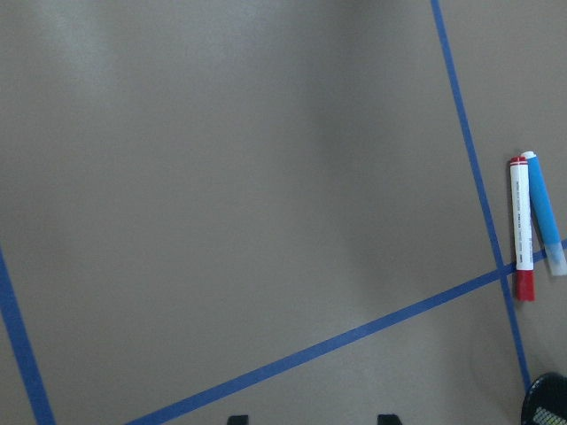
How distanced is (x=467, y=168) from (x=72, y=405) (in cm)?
37.7

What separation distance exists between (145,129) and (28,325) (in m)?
0.147

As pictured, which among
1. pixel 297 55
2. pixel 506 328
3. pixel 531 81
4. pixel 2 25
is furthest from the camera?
pixel 531 81

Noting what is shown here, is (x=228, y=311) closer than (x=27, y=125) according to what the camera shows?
No

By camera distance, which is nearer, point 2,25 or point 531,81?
point 2,25

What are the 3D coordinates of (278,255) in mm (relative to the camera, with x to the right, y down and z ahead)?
(-4, 32, 320)

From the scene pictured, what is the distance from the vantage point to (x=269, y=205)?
31.9 centimetres

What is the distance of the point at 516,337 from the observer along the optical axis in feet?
1.342

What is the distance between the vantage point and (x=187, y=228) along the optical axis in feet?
0.968

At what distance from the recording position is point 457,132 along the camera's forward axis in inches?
15.42

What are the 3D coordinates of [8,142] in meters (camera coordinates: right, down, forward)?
(-0.172, -0.045, 0.256)

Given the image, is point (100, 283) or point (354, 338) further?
point (354, 338)

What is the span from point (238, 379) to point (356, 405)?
10.6 cm

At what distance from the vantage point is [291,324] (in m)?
0.321

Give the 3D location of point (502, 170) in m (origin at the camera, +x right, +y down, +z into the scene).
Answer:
(0.220, -0.044, 0.412)

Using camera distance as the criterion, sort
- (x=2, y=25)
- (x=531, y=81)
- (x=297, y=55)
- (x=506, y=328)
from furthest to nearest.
(x=531, y=81) > (x=506, y=328) > (x=297, y=55) > (x=2, y=25)

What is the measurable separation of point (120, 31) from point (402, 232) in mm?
272

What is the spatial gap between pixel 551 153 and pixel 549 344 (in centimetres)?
20.2

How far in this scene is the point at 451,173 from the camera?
0.387m

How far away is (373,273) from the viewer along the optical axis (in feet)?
1.150

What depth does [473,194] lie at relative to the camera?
39.6 centimetres

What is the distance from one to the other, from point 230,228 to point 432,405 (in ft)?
0.800

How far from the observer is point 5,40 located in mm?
258
